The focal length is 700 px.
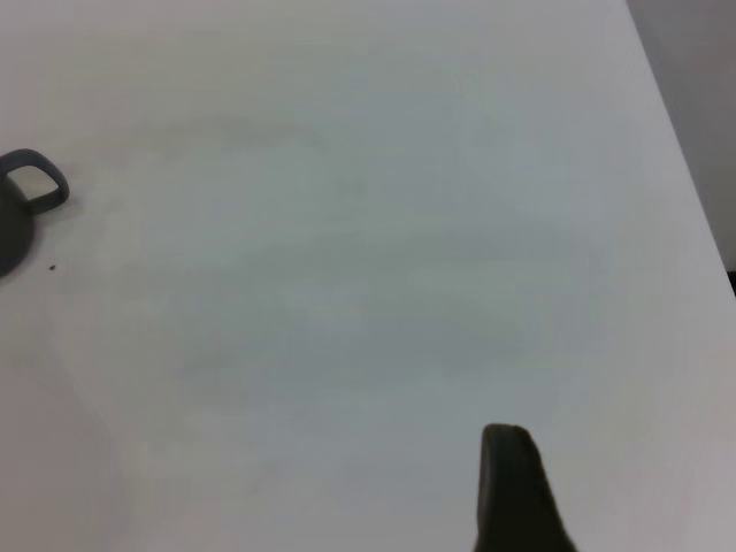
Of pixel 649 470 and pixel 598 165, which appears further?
pixel 598 165

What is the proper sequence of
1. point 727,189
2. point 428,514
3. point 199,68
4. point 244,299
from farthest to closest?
1. point 727,189
2. point 199,68
3. point 244,299
4. point 428,514

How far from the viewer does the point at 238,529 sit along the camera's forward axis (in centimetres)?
45.5

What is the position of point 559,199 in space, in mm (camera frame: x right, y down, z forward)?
(165, -69, 587)

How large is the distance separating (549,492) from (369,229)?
240 mm

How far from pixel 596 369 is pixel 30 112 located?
525 millimetres

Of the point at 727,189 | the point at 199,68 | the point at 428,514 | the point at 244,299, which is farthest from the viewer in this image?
the point at 727,189

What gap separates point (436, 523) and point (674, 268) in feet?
0.91

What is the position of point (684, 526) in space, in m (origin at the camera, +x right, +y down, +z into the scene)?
(0.210, 0.159, 0.460)

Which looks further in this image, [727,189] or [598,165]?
[727,189]

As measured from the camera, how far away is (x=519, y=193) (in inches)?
23.19

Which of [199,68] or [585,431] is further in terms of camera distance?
[199,68]

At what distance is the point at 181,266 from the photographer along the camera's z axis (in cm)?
55.1

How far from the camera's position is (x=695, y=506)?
0.47 m

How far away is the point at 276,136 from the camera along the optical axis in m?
0.62

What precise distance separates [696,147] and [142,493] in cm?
71.6

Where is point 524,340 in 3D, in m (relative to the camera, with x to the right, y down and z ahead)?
(0.122, 0.044, 0.523)

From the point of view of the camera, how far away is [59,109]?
24.77 inches

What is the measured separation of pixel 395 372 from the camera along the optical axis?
1.671 feet

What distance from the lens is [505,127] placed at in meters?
0.62

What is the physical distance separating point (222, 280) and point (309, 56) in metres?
0.25

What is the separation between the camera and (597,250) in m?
0.56

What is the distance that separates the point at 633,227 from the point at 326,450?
12.11 inches
